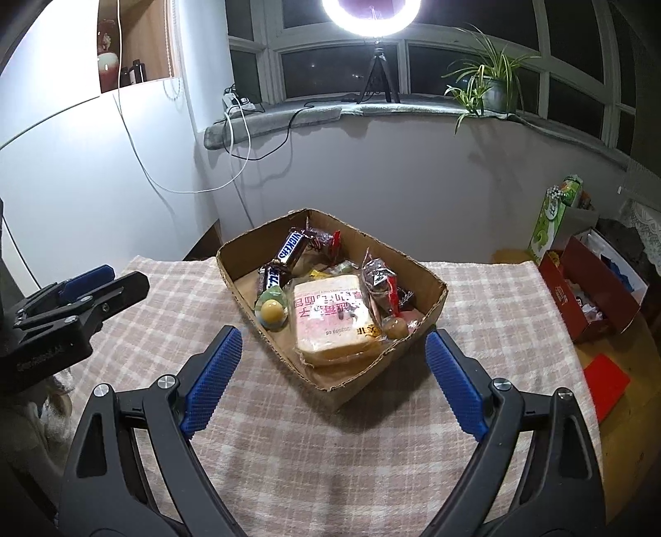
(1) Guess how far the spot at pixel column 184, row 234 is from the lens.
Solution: approximately 669 millimeters
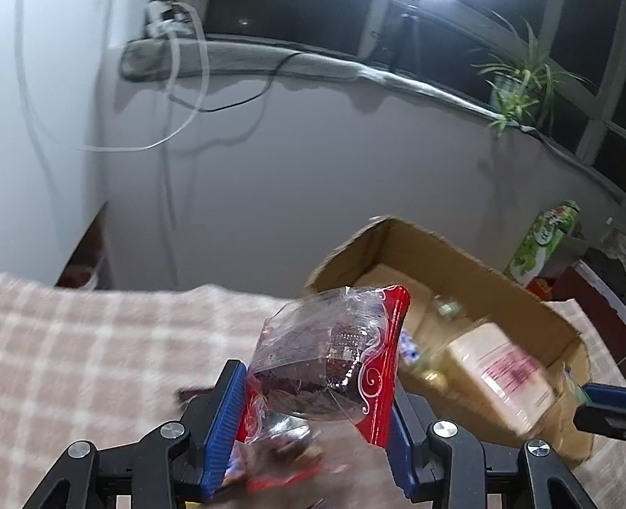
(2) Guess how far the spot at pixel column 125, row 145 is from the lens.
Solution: approximately 530 millimeters
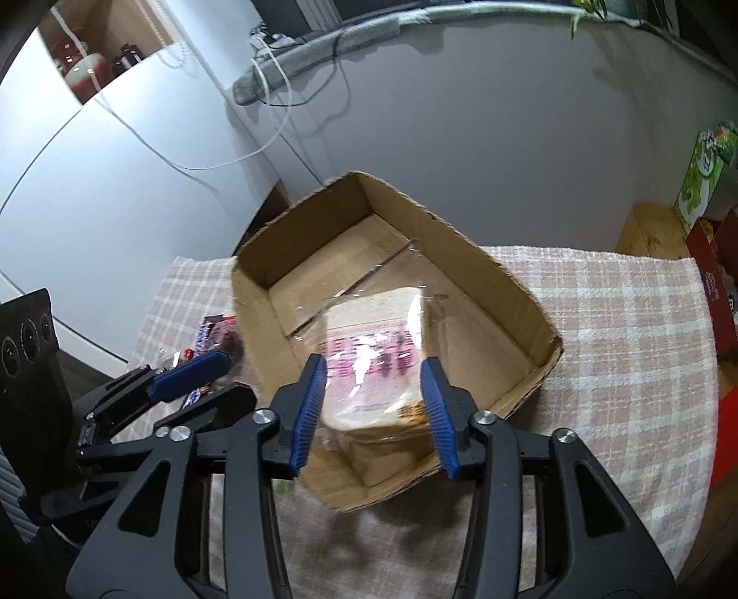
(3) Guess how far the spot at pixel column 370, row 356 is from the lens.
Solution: approximately 185 millimeters
